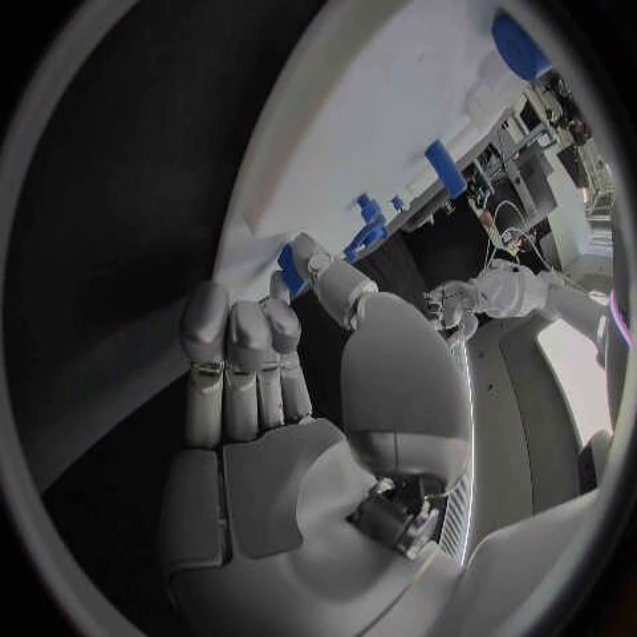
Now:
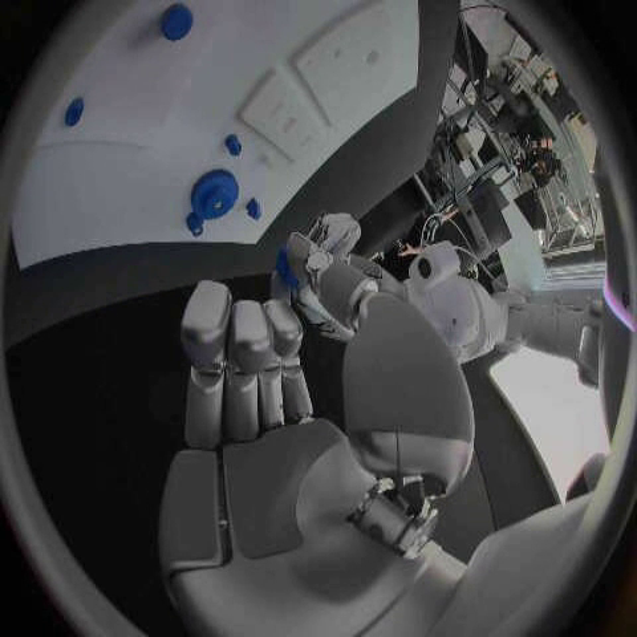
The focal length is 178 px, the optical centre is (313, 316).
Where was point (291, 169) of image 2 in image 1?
[409, 199]
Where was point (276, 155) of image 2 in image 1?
[407, 196]
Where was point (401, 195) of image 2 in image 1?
hidden
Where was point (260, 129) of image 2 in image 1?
[413, 189]
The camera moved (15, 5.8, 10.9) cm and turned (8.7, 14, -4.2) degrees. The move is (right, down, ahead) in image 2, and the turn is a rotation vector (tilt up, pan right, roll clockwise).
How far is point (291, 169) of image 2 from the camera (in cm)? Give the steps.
Match in image 1: (409, 199)
Lens distortion: too large to triangulate
Depth by eye ~ 23.5 cm
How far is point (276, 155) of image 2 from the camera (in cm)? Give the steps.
Match in image 1: (407, 196)
Lens distortion: too large to triangulate
Depth by eye ~ 19.6 cm
